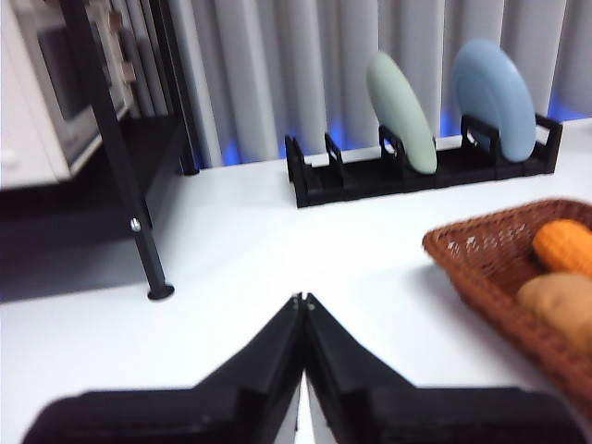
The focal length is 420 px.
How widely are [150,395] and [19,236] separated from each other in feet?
1.355

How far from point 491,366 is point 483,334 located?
3.7cm

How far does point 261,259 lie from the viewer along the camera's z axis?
0.511m

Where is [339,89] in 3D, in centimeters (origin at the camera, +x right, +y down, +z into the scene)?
(7.1, -25.7, 81.0)

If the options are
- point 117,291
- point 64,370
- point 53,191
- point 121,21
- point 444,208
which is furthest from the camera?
point 121,21

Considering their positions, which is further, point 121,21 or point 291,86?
point 291,86

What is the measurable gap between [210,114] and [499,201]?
50.6 centimetres

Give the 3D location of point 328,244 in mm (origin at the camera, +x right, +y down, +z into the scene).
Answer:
(32, 28, 528)

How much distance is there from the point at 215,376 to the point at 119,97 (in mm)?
655

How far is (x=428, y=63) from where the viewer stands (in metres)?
0.778

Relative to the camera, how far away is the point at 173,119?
0.708 metres

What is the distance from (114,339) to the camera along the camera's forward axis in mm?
411

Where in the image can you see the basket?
[481, 268]

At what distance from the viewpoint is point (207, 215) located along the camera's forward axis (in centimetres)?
63.1

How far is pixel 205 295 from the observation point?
0.459m

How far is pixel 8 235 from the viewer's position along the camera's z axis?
38.8cm

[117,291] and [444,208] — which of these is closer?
[117,291]

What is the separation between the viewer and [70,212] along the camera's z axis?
1.301 ft
